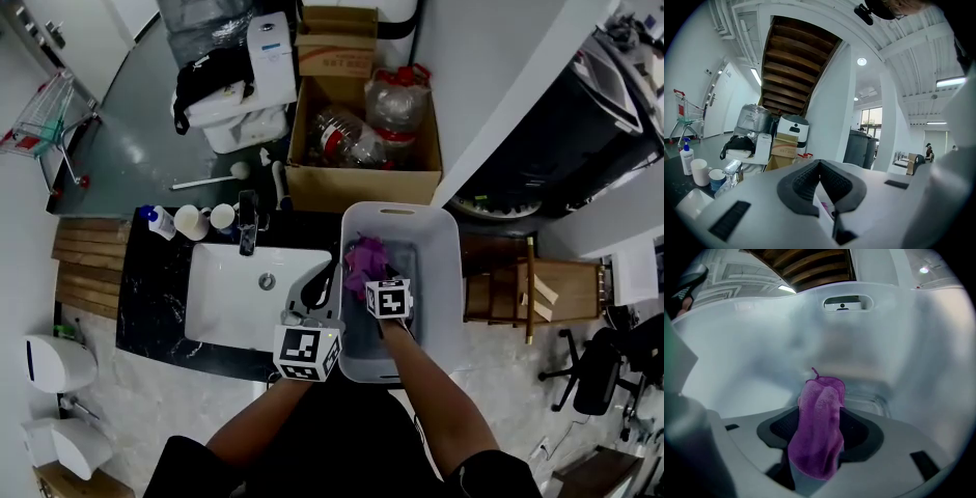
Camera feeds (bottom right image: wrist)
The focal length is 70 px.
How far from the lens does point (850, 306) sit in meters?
0.682
